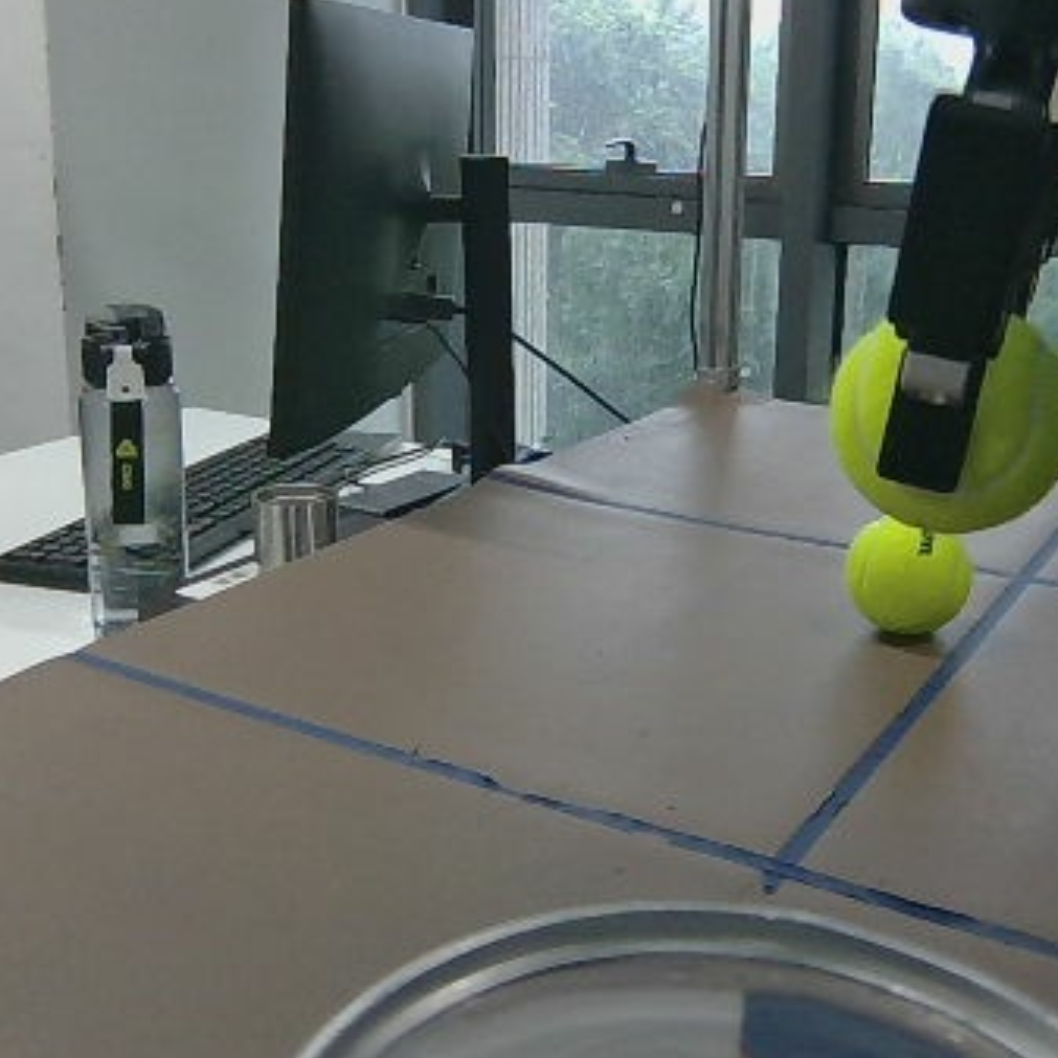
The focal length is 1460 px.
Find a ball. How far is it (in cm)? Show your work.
Location: (908, 576)
Opposite edges: (846, 576), (971, 576)
Apparent size = 971 - 846 = 125 px
Real size ≈ 6.6 cm
Depth = focal length · real size / apparent size = 1460 · 6.6 / 125 = 77.1 cm
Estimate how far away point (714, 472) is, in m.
1.14
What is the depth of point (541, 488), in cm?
108.7
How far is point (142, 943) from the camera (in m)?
0.51
